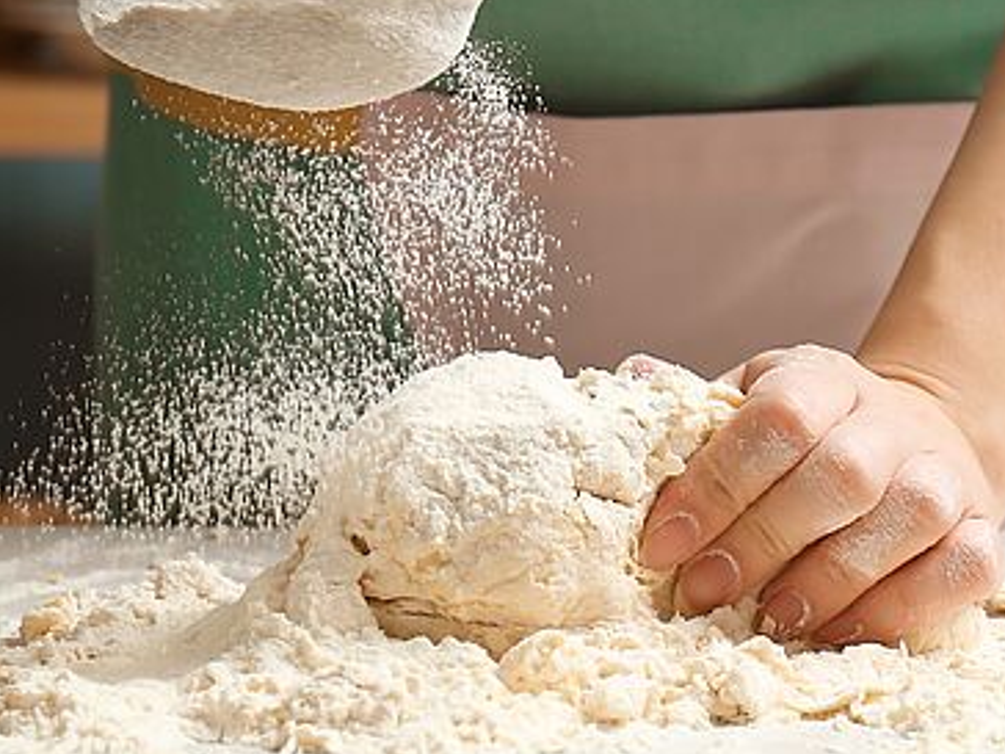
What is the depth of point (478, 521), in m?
0.886
